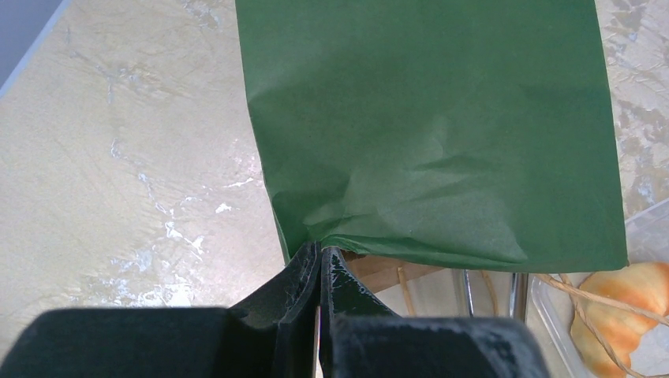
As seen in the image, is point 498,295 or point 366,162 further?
point 498,295

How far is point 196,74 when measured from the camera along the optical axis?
0.990 feet

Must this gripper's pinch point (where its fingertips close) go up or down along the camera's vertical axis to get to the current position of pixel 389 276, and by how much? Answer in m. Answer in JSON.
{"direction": "down", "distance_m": 0.050}

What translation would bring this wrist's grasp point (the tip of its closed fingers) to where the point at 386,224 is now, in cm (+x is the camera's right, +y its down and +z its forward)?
(3.3, -0.6, 4.2)

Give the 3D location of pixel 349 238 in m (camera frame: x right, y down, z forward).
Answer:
(0.005, 0.025, 0.187)

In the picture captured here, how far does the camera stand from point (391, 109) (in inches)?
7.74

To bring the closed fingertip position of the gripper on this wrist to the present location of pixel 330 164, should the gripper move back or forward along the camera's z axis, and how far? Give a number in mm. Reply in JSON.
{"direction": "forward", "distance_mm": 43}

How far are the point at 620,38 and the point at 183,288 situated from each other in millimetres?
460

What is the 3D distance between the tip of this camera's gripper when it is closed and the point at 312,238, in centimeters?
3.1

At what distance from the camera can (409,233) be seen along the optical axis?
19.1cm

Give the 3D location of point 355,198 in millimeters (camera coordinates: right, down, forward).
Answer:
(9, 3, 190)

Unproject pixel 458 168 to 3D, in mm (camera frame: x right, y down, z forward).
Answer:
(70, -14, 199)

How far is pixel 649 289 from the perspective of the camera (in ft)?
0.87

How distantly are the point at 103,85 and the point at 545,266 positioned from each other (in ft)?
1.22

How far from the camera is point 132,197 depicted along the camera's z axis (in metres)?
0.30

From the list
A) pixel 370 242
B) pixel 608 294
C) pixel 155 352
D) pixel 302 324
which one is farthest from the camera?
pixel 608 294

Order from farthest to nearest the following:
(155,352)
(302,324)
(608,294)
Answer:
(608,294) → (302,324) → (155,352)

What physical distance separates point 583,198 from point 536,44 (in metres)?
0.10

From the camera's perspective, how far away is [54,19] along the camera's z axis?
30.1 centimetres

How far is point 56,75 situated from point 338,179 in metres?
0.29

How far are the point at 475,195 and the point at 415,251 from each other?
4.9cm

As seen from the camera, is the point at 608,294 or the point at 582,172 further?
the point at 608,294

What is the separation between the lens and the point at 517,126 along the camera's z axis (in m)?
0.21

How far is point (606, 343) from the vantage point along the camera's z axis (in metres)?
0.27

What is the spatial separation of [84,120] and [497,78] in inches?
13.22

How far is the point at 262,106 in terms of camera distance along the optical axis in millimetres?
190

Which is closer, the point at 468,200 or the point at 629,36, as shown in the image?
the point at 468,200
